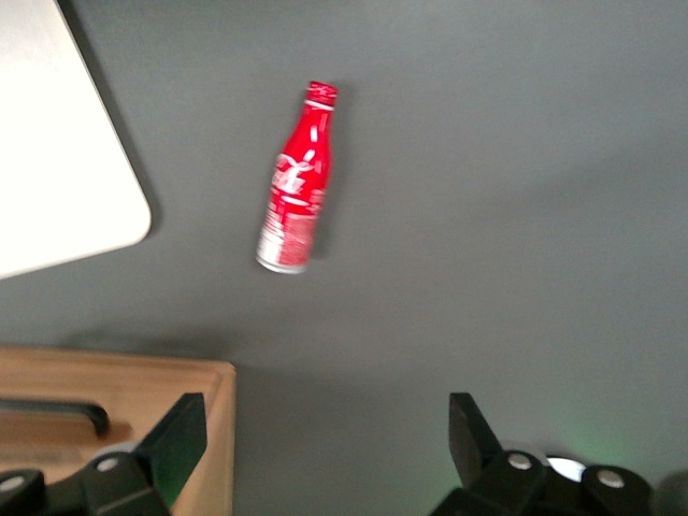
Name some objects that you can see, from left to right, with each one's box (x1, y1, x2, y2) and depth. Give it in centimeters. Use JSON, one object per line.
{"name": "white board", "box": [0, 0, 150, 278], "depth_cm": 42.4}
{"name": "wooden box", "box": [0, 347, 235, 516], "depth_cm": 44.3}
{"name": "red coca-cola bottle", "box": [257, 82, 336, 274], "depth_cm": 38.7}

